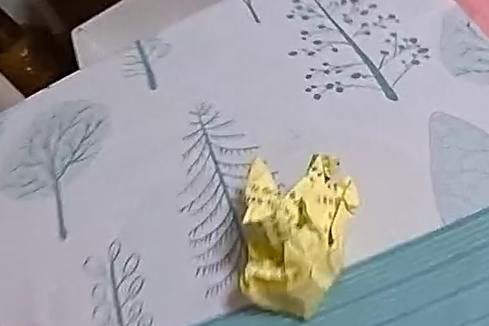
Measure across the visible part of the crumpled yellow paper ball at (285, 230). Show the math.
Real size ≈ 5.1 cm
Endpoints: (239, 220), (347, 244)
Size in pixels = √((347 − 239)² + (244 − 220)²) = 111 px
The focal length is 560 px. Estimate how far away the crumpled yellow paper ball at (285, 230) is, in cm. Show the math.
Distance from the camera = focal length × real size / size in pixels = 560 × 5.1 / 111 = 25.7 cm
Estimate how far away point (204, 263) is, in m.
0.30
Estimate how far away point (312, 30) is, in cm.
36.3
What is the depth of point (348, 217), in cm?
26.1
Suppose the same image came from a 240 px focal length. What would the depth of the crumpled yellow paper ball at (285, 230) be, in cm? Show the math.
Distance from the camera = focal length × real size / size in pixels = 240 × 5.1 / 111 = 11.0 cm
